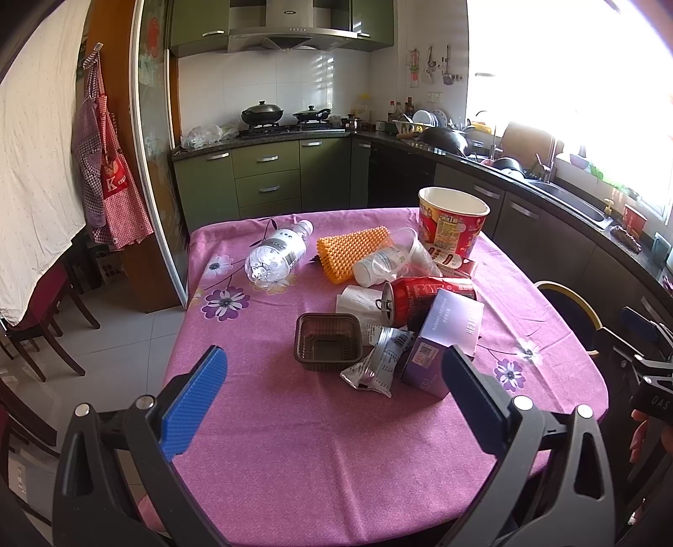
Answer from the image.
Question: For the log: distance between the point at (194,89) and the silver wrapper at (379,362)?
Answer: 226.6 centimetres.

Question: Please report the distance between the lens and the brown plastic tray at (328,343).
Answer: 29.3 centimetres.

Question: I want to know how far the paper roll at (358,301) is from the camera.
Answer: 33.1 centimetres.

Question: Length of the straight line joining the upright noodle tub at (452,225) and the pink flowered tablecloth at (295,442)?
Answer: 36.3 centimetres.

Question: Can you tell how far the point at (194,89) is from the camera?
Answer: 141.7 centimetres.

Question: What's the z-distance of the pink flowered tablecloth at (295,442) from the camera?
Answer: 19.7 centimetres.

Question: How much distance separates the camera from the upright noodle tub at (452,225)?
Answer: 37.1 centimetres.

